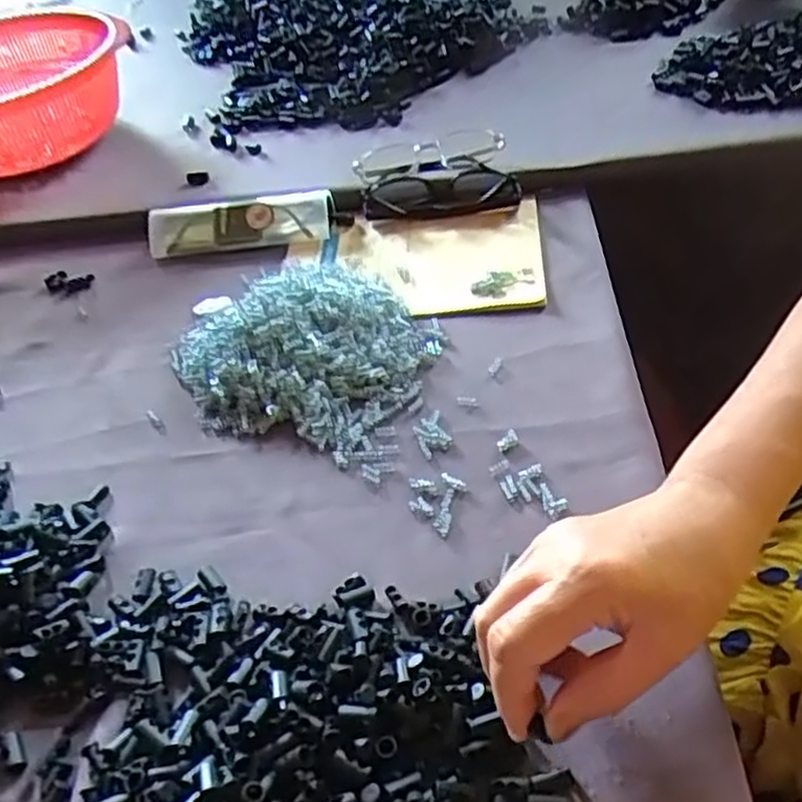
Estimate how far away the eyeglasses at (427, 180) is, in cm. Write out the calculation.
Edge pixels: (363, 208), (519, 183)
Actual span ≈ 13.7 cm
Span in the image = √((519 − 363)² + (208 − 183)²) = 158 px
Focal length ≈ 770 px
Depth = focal length × actual span / span in the image = 770 × 13.7 / 158 = 66.8 cm
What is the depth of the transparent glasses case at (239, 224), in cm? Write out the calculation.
Edge pixels: (147, 235), (329, 213)
Actual span ≈ 15.5 cm
Span in the image = √((329 − 147)² + (235 − 213)²) = 183 px
Depth = focal length × actual span / span in the image = 770 × 15.5 / 183 = 65.2 cm
